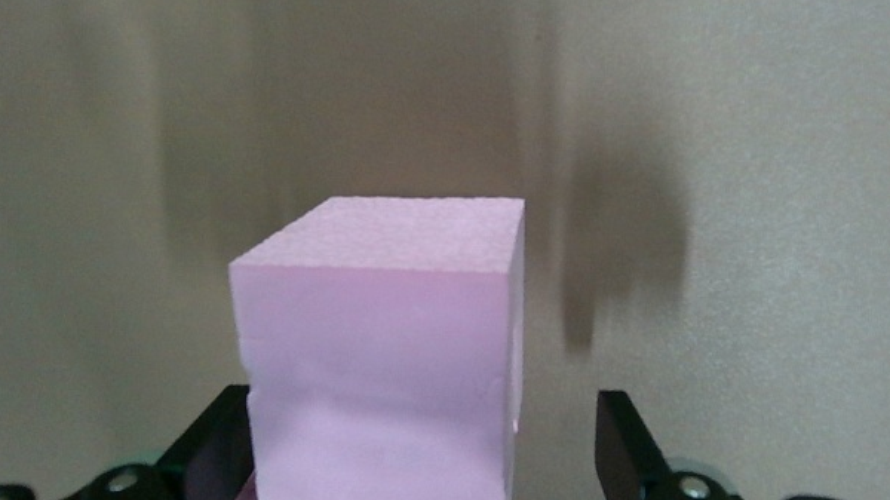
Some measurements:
1. how to center the jaws on the pink block seen at [378, 307]? left or right, up or down, how much
A. left by 0.6cm and down by 4.6cm
B. left by 0.6cm and up by 4.6cm
B. left by 0.6cm and up by 4.6cm
